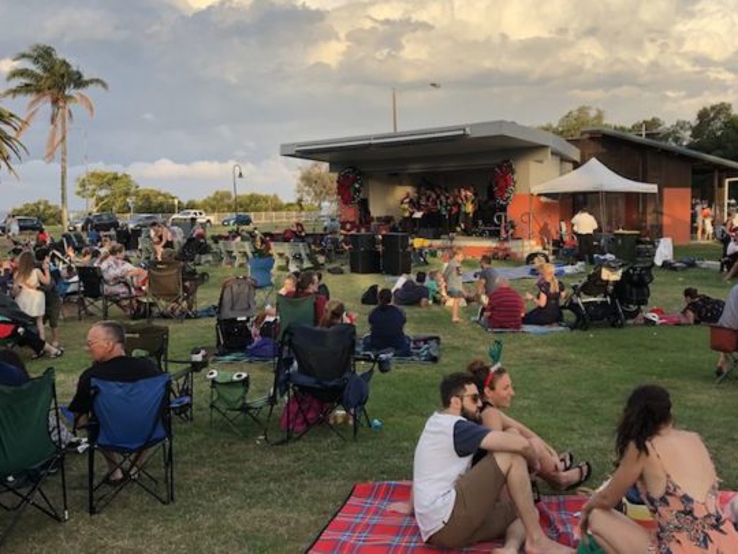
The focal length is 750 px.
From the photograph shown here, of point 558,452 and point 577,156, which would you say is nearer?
point 558,452

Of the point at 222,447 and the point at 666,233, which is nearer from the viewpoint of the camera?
the point at 222,447

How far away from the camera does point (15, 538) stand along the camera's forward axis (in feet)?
13.5

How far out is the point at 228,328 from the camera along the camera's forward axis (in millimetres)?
8897

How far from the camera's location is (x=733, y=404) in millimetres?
6104

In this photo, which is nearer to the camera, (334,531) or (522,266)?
(334,531)

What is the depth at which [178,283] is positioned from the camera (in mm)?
11023

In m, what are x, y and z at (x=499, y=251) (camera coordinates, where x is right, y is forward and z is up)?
(3.55, 20.18, 0.71)

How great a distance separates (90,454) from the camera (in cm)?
431

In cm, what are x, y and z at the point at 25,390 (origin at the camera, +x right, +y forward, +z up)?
(-179, 402, -59)

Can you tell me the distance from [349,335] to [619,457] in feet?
8.78

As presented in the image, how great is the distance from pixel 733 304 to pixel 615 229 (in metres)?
16.7

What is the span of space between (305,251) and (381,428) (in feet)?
40.8

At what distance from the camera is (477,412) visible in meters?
3.96

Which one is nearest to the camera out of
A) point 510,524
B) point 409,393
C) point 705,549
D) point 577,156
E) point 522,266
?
point 705,549

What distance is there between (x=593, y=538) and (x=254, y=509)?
79.7 inches

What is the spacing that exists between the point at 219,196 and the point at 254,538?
230 feet

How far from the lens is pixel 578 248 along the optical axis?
1863 cm

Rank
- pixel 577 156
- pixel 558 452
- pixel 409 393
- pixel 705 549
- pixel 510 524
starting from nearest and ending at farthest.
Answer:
pixel 705 549
pixel 510 524
pixel 558 452
pixel 409 393
pixel 577 156

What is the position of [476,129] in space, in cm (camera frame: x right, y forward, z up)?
(273, 1887, 375)

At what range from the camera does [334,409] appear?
230 inches

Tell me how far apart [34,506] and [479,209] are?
22.8 metres

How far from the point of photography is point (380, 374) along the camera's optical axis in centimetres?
760
